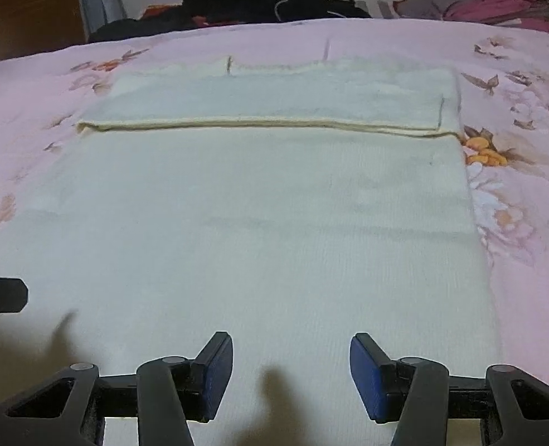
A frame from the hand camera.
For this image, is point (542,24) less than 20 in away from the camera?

No

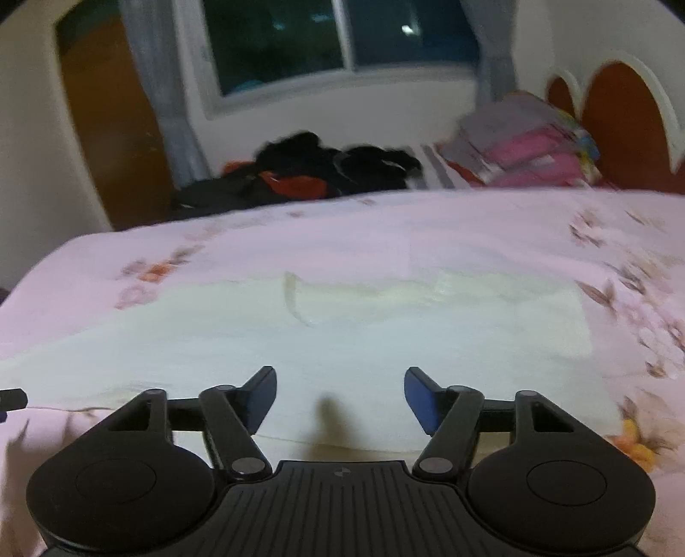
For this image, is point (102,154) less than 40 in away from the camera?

No

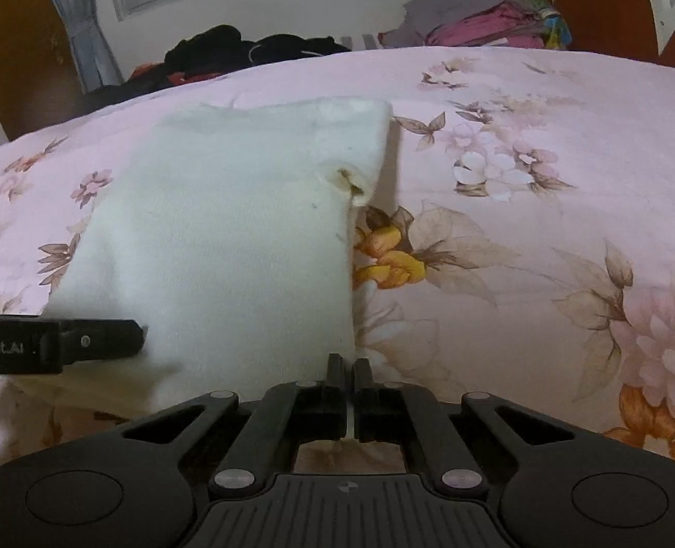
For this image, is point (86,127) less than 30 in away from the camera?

Yes

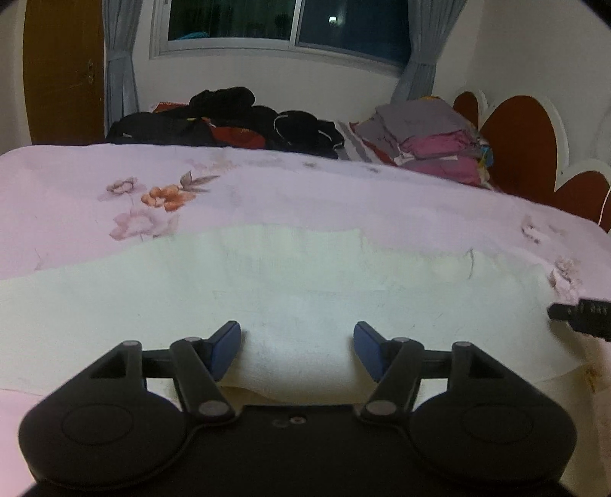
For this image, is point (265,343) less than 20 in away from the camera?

Yes

